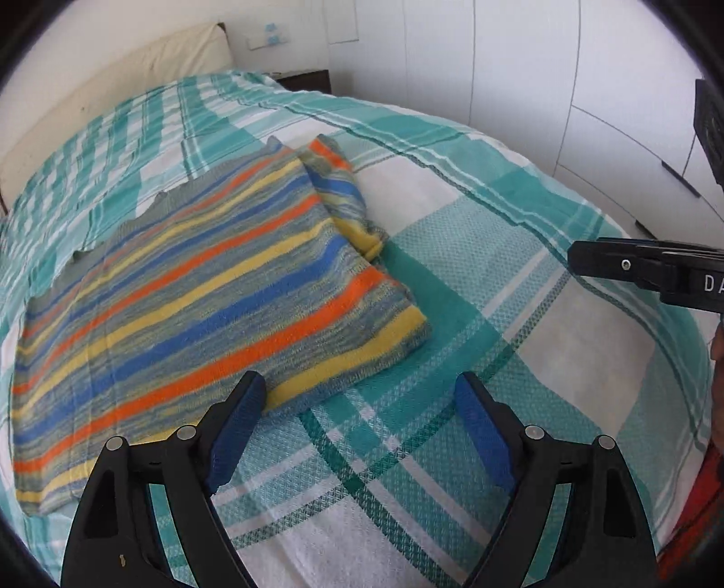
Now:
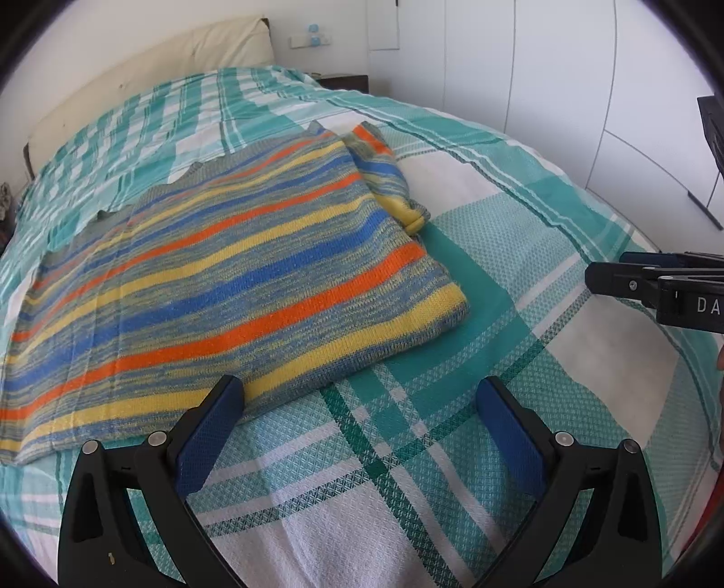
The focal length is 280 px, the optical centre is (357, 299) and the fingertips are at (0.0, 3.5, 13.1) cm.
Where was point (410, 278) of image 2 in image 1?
[372, 305]
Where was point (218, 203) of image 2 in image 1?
[186, 239]
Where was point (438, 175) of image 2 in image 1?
[398, 185]
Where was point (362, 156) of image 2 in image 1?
[320, 173]
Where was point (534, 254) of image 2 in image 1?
[498, 258]
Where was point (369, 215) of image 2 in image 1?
[329, 243]
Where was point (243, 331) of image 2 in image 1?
[222, 365]
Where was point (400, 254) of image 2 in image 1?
[360, 282]
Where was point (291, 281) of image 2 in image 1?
[262, 315]
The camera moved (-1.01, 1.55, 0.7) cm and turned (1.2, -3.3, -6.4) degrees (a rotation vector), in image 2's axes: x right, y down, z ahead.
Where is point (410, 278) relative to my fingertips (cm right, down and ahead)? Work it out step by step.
In image 1: (372, 305)
Lens distortion: small
With the camera's turn undone = (372, 305) rotated by (-1.2, 3.3, 6.4) degrees = (387, 313)
Disparity in y = 313 − 278 = 35 px
Pixels from centre = 313 − 299 = 14 px
Depth = (focal length × move down − pixels from centre × move ahead) ÷ disparity = (280 × 1.55 − 14 × 0.7) ÷ 35 = (434 − 9.8) ÷ 35 = 424.2 ÷ 35 = 12.1 cm
Right of the camera = (x − centre x) × depth ÷ focal length = (410 − 357) × 12.1 ÷ 280 = 2.3 cm
Down from the camera = (y − centre y) × depth ÷ focal length = (278 − 299) × 12.1 ÷ 280 = -0.9 cm
Offset = (right, down, depth) − fingertips = (2.3, -0.9, 12.1) − (0.0, 3.5, 13.1) = (2.3, -4.4, -1.0) cm
Is that point where the fingertips would close? no
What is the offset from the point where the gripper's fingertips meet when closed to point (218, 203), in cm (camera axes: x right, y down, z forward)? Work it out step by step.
In image 1: (186, 239)
Lens distortion: noticeable, but triangulation still works here
With the camera's turn undone = (186, 239) rotated by (-1.2, 3.3, 6.4) degrees = (215, 230)
Disparity in y = 230 − 203 = 27 px
Pixels from centre = 230 − 299 = -69 px
Depth = (focal length × move down − pixels from centre × move ahead) ÷ disparity = (280 × 1.55 − (-69) × 0.7) ÷ 27 = (434 − (-48.3)) ÷ 27 = 482.3 ÷ 27 = 17.9 cm
Right of the camera ≈ -10.2 cm
Down from the camera ≈ -7.0 cm
Offset = (right, down, depth) − fingertips = (-10.2, -7.0, 17.9) − (0.0, 3.5, 13.1) = (-10.2, -10.5, 4.8) cm
Is that point where the fingertips would close? no
